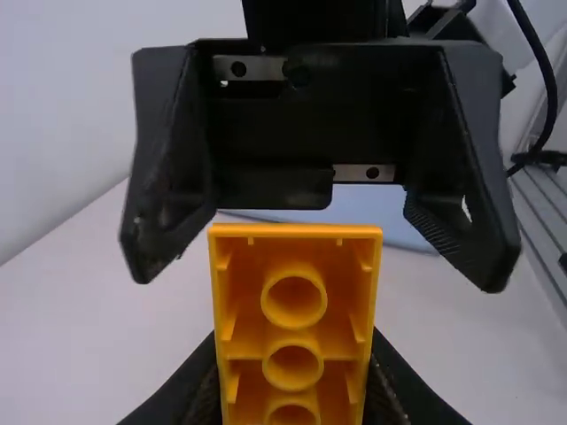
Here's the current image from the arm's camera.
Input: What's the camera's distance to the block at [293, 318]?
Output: 6.9 cm
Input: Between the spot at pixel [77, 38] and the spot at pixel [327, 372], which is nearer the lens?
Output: the spot at pixel [327, 372]
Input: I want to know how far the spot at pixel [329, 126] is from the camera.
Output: 13.5 cm
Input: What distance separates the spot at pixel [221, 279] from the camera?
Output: 6.7 cm
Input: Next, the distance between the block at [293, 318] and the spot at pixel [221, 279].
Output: 1.6 cm
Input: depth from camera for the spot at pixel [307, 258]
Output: 7.0 cm
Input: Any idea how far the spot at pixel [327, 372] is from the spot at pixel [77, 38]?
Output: 59.9 cm
